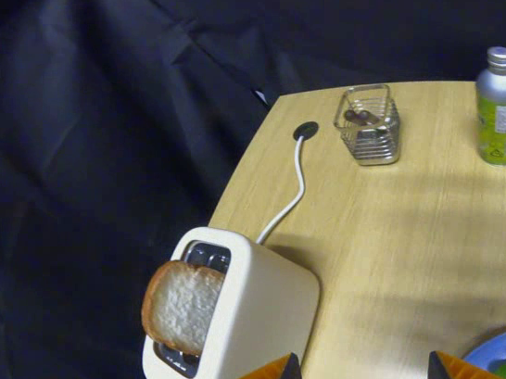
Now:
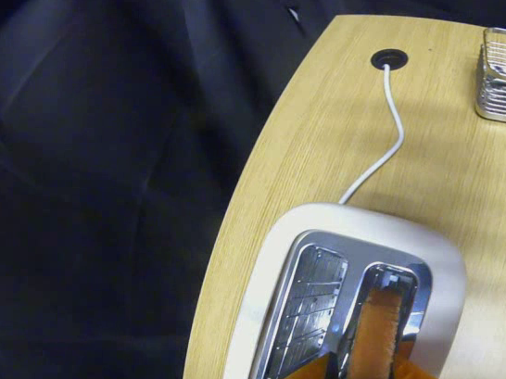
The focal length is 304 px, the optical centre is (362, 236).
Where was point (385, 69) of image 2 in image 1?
[300, 139]
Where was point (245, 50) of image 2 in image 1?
[224, 130]
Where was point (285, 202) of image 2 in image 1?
hidden
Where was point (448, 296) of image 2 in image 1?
[237, 272]
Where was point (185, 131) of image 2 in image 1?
[181, 198]
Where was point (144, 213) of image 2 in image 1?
[147, 260]
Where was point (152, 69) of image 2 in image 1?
[151, 147]
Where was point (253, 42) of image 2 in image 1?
[230, 123]
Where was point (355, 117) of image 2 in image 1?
[276, 180]
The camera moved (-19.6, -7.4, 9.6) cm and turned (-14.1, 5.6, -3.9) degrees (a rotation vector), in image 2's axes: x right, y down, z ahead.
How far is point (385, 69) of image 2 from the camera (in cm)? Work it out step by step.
Same point in image 1: (300, 139)
Lens distortion: too large to triangulate
Estimated depth ~ 40.6 cm
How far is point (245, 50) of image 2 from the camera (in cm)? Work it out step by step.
Same point in image 1: (224, 130)
Lens distortion: too large to triangulate
Estimated depth ~ 62.6 cm
